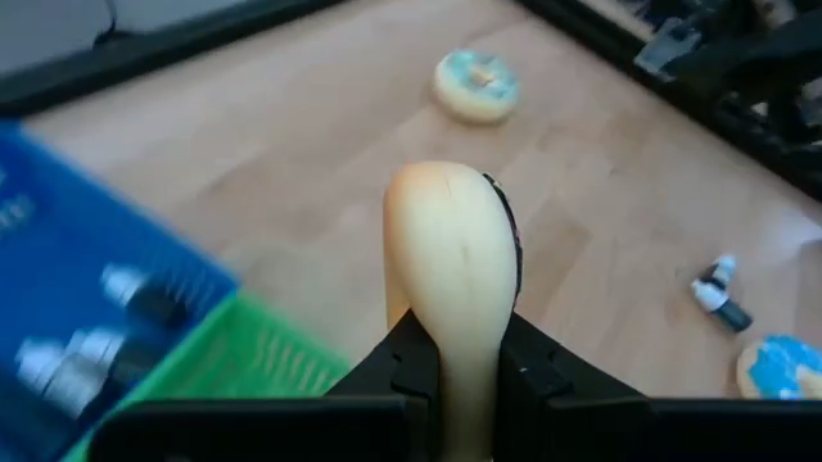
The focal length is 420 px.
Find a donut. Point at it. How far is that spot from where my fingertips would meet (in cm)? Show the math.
Where the fingertips would meet: at (453, 308), depth ≈ 11.0 cm
Donut: at (475, 81), depth ≈ 38.4 cm
Ahead = object depth - fingertip depth = 38.4 - 11.0 = 27.4 cm
Right of the fingertips ≈ 4.7 cm
Down from the fingertips ≈ -16.2 cm
Straight-line distance = √(ahead² + right² + down²) = √(27.4² + 4.7² + (-16.2)²) = 32.2 cm
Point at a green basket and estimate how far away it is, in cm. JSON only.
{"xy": [247, 357], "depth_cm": 21.1}
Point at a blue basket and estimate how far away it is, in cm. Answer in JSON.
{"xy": [72, 231], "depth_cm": 24.0}
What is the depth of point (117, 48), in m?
0.309
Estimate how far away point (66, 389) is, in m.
0.187
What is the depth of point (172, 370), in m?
0.170
